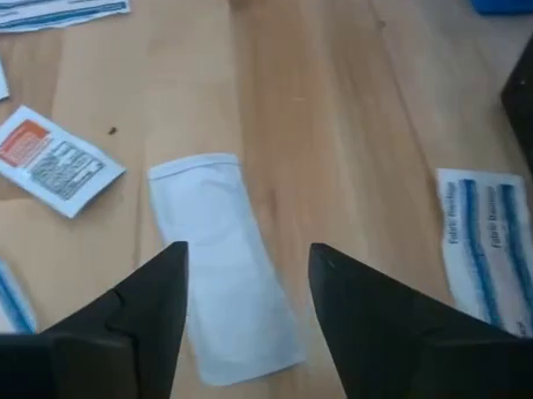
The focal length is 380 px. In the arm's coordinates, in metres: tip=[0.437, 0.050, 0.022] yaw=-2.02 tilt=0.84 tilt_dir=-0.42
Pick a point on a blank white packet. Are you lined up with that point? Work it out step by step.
Blank white packet: at (219, 261)
Spot straight below the gripper: (246, 282)
Offset right in the image: about -0.009 m
Offset up in the image: about 0.008 m
Image right, in the arm's axes = (cos(yaw), sin(yaw)) = (cos(-2.02), sin(-2.02)) = (-0.434, -0.901)
Image up, in the arm's axes = (-sin(yaw), cos(yaw)) = (0.901, -0.434)
Move = offset right * image right + offset up * image up = -0.009 * (-0.434, -0.901) + 0.008 * (0.901, -0.434) = (0.011, 0.005) m
Goal = tip + move = (0.437, 0.050) + (0.011, 0.005) = (0.448, 0.055) m
Length of the move = sqrt(0.011^2 + 0.005^2) = 0.012 m
Lined up (within 0.02 m)? 0.012 < 0.02, so yes
